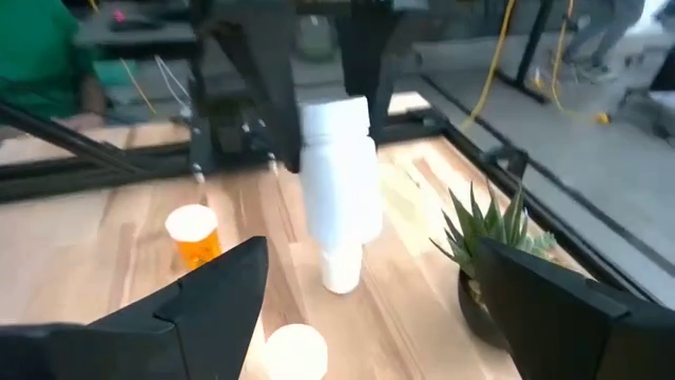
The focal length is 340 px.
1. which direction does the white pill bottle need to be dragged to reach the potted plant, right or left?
right
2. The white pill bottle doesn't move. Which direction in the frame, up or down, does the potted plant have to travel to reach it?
up
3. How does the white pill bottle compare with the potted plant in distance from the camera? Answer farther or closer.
closer
